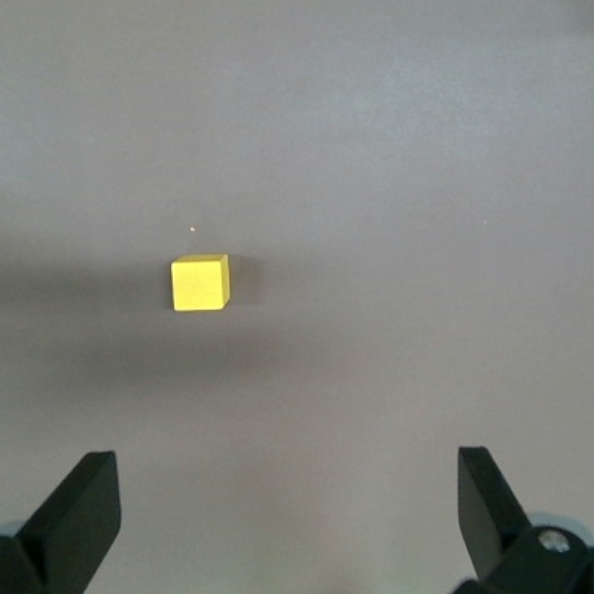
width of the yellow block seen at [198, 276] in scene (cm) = 5.4
